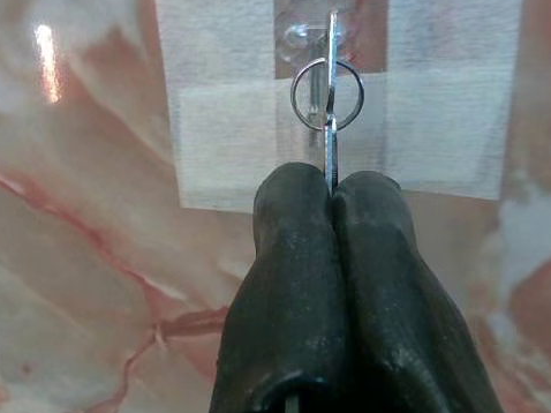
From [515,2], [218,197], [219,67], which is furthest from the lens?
[218,197]

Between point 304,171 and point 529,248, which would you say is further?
point 529,248

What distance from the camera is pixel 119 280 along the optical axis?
0.17 meters

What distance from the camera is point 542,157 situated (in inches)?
4.92

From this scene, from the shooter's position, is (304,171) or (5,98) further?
(5,98)

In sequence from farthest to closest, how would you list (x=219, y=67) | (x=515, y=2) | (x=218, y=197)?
1. (x=218, y=197)
2. (x=219, y=67)
3. (x=515, y=2)

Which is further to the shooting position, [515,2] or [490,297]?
[490,297]

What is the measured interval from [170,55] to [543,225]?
0.389 feet

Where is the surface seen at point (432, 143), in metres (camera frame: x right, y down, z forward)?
(0.044, -0.018, 0.128)

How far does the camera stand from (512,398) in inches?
6.71

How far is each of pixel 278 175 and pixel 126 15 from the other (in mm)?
61

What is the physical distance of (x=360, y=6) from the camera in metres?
0.11

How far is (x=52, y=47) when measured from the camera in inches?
5.25

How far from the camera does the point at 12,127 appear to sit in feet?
0.49

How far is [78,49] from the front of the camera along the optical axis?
5.19 inches

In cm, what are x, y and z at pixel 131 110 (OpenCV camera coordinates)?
(-4.2, -2.9, 13.9)

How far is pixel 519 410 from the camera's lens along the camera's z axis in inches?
6.79

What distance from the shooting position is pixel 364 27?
0.381 ft

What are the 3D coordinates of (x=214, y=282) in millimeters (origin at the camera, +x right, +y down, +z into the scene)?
(-21, 26, 166)

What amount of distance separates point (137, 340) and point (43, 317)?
3.9 cm

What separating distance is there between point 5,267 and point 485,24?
0.591 feet

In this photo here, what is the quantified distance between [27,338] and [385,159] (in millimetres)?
162

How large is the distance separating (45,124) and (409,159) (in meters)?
0.11
